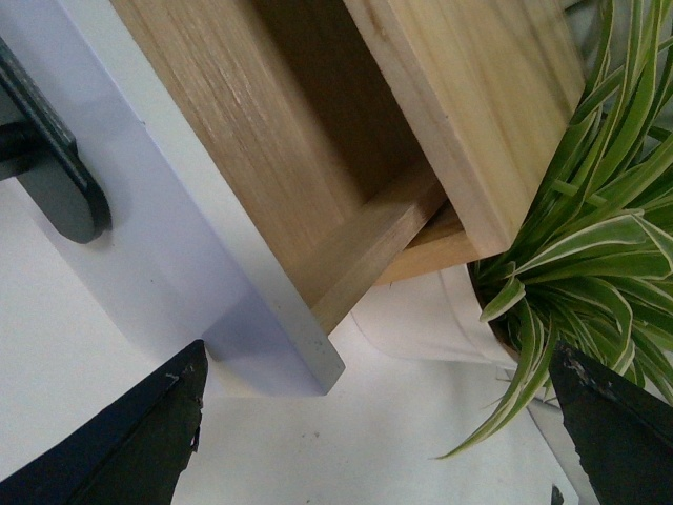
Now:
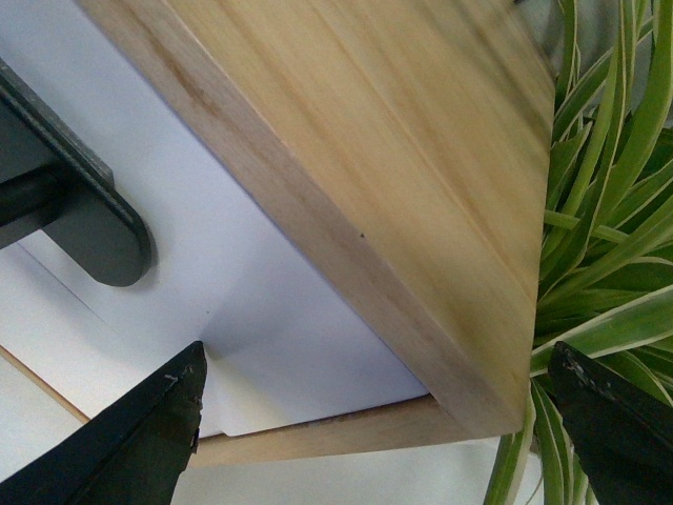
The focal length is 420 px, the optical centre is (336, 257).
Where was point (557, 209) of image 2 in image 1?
[567, 182]
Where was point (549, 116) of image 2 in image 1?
[573, 103]
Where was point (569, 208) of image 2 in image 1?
[576, 180]
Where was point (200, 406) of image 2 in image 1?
on the gripper
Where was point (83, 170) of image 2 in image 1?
moved
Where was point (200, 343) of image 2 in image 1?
on the gripper
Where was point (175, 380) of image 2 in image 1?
on the gripper
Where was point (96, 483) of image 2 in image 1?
on the gripper
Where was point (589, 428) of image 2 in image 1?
on the gripper
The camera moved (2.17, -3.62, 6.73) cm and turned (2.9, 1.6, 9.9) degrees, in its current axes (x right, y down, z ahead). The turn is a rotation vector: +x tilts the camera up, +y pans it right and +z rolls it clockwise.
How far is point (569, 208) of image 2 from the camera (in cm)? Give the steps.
Match in image 1: (576, 180)
Lens distortion: small
Corrected for the turn = (576, 180) rotated by (-2.9, -1.6, -9.9) degrees = (544, 165)
Shift in y = 165 - 208 = -43 px
Pixels from centre = 165 - 257 = -92 px
Depth = (focal length · move down - pixels from centre · move ahead) / shift = (420 · (-3.62) - (-92) · 6.73) / (-43) = (-1520.4 - (-619.16)) / (-43) = -901.24 / (-43) = 21.0 cm
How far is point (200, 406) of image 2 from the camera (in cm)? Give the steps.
Match in image 1: it moves with the camera, so can't triangulate
Depth by eye ≈ 9.5 cm
